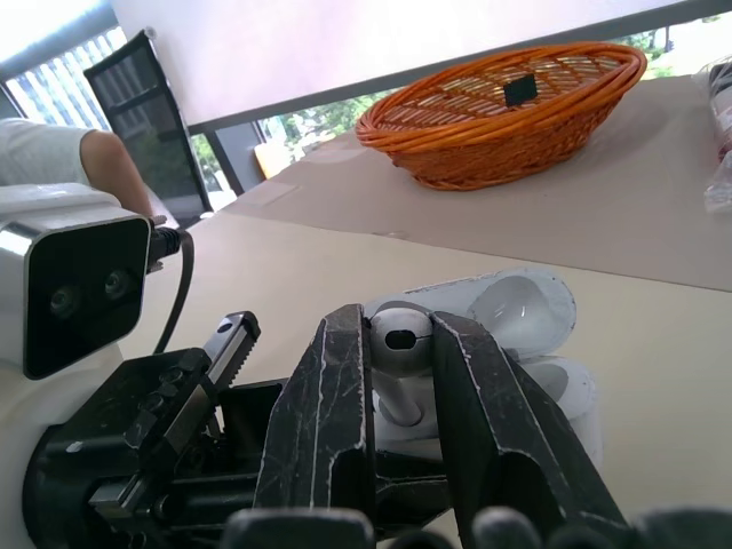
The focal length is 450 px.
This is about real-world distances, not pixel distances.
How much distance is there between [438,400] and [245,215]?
0.54 m

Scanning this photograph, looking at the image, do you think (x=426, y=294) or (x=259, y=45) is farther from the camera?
(x=259, y=45)

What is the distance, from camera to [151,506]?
3.91 inches

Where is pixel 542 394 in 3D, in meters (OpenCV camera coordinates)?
(0.026, 0.018, 0.068)

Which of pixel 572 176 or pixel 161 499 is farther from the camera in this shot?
pixel 572 176

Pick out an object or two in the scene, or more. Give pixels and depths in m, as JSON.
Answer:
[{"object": "white earbud", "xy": [400, 332], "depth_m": 0.094}]

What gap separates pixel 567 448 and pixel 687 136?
0.41m

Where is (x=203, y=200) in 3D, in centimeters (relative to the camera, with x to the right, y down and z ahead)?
(-43.7, -20.1, 117.9)

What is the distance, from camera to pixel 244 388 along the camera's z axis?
0.426 feet

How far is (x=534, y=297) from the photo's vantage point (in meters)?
0.10

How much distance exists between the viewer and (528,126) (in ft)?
1.10

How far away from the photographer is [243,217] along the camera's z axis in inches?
23.14

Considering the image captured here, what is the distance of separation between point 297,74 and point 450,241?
781 millimetres

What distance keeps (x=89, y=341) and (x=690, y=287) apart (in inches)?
10.36

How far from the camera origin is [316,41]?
0.91m

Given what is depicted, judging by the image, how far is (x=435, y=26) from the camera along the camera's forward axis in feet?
2.55

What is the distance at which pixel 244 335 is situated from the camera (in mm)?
160

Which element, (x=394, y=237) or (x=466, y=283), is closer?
(x=466, y=283)
